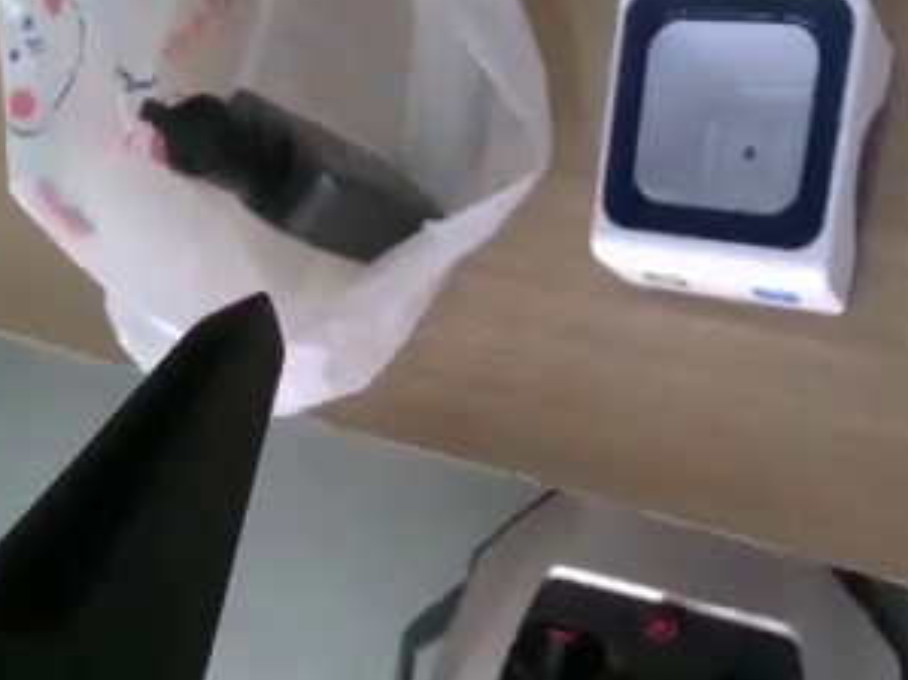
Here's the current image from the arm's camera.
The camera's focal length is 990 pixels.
**Question:** How far is the bottle located at [293, 174] from where the picture was taken? Reply in plain English.
**Answer:** The picture puts the bottle located at [293, 174] at a depth of 383 mm.

**Question:** Can u tell how long the bottle located at [293, 174] is
Reply in plain English.
**Answer:** The object referred to as the bottle located at [293, 174] is roughly 112 mm long.

**Question:** Where along the depth axis is the scanner located at [733, 144], counting from the camera? Reply in plain English.
**Answer:** The depth of the scanner located at [733, 144] is 356 mm.

**Question:** I'd like the distance from the camera to the bag located at [74, 13]. Reply in plain English.
**Answer:** The bag located at [74, 13] has a depth from the camera of 402 mm.

